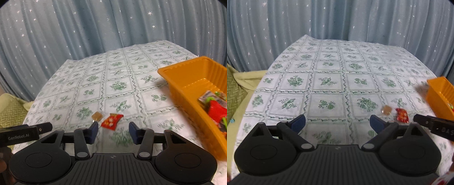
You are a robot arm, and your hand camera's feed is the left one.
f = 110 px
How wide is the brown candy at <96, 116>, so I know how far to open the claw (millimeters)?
25 millimeters.

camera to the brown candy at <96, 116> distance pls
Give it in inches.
9.9 inches.

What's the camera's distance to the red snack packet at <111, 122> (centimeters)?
22.5 centimeters.

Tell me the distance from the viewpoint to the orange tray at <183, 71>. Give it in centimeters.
23.2 centimeters.

